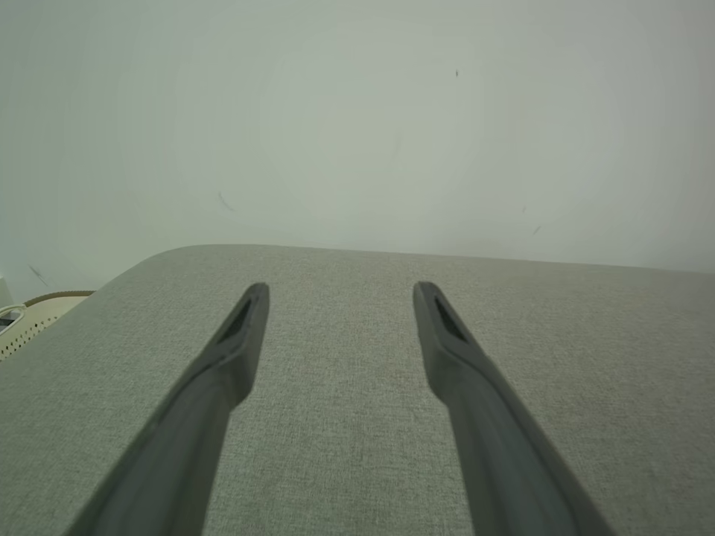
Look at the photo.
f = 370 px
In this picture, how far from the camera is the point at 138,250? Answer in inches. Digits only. 27.1
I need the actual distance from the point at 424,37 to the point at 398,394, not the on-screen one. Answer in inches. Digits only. 20.8
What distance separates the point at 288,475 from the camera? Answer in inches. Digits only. 7.7
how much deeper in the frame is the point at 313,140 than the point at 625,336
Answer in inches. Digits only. 11.3
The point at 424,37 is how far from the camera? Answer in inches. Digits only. 21.5
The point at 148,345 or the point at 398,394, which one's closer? point at 398,394
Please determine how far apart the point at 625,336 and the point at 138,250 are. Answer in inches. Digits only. 30.4
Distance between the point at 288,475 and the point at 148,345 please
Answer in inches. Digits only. 6.8
